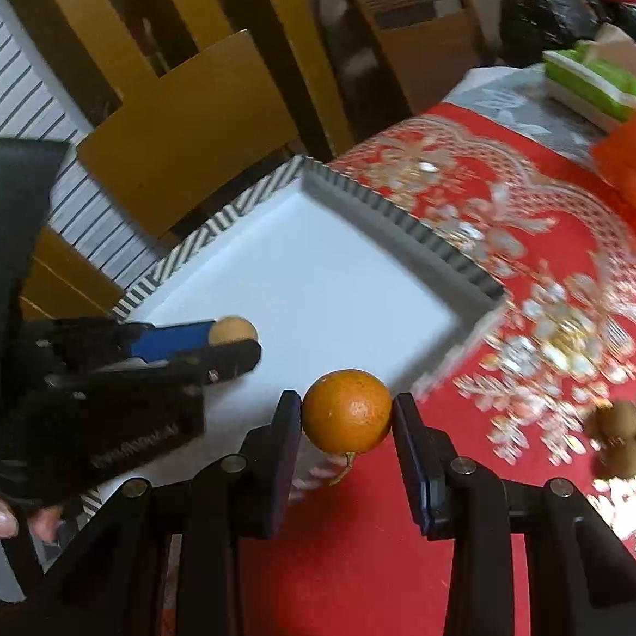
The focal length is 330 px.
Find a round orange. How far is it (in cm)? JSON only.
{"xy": [347, 410], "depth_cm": 10.6}
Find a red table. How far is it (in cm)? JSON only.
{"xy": [556, 244], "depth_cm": 21.0}
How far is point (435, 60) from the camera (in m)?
0.595
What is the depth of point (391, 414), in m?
0.113
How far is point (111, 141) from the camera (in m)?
0.436
